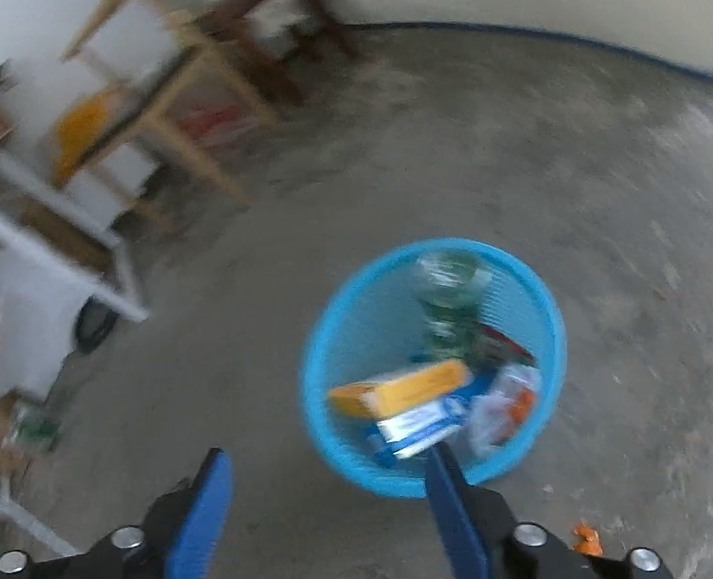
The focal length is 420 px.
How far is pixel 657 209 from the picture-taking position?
514mm

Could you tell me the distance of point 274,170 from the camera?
111.5 cm

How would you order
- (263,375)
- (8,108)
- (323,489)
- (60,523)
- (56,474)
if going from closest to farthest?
1. (323,489)
2. (263,375)
3. (60,523)
4. (56,474)
5. (8,108)

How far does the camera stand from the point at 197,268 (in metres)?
1.069

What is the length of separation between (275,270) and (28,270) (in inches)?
44.12

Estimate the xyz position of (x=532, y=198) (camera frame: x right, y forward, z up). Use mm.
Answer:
(292, 642, 158)

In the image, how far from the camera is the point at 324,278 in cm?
78.6

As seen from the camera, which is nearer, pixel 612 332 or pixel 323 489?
pixel 612 332

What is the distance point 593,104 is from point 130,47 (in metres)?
2.100

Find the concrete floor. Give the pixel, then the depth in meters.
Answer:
(669,245), 0.478 meters

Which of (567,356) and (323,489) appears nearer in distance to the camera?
(567,356)

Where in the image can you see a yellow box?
(401, 387)

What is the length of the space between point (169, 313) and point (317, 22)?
3.381 feet

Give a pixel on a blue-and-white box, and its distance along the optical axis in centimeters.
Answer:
(422,428), 37.8 centimeters

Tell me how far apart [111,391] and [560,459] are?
112.7 cm

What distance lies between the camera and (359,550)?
478mm

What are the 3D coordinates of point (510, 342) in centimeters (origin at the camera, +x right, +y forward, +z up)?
(15.4, 39.6, -4.9)

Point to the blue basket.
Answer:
(323, 340)

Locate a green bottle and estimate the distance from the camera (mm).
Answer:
(449,292), 358 mm

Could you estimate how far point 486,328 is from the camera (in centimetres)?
40.9

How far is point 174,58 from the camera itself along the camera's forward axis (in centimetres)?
98.8

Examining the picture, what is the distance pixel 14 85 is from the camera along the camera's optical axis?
137.5 cm
